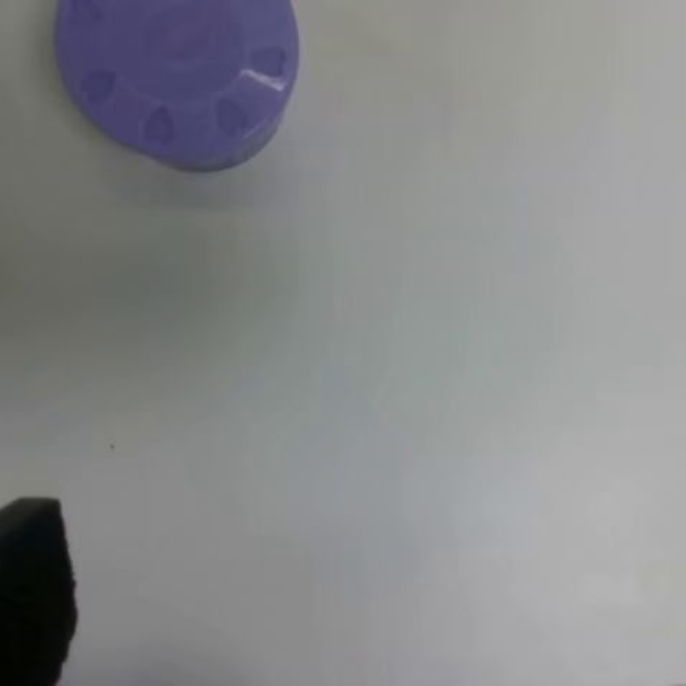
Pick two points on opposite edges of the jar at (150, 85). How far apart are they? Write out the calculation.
True size ≈ 7.1 cm
Edges: (65, 85), (293, 85)
Size in pixels = 293 − 65 = 228 px
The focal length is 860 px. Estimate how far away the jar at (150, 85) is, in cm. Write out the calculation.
Depth = focal length × true size / size in pixels = 860 × 7.1 / 228 = 26.8 cm
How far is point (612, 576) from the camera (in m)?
0.347
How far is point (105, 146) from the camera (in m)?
0.331
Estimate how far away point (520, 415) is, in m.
0.343
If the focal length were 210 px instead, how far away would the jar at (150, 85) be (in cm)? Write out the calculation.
Depth = focal length × true size / size in pixels = 210 × 7.1 / 228 = 6.5 cm
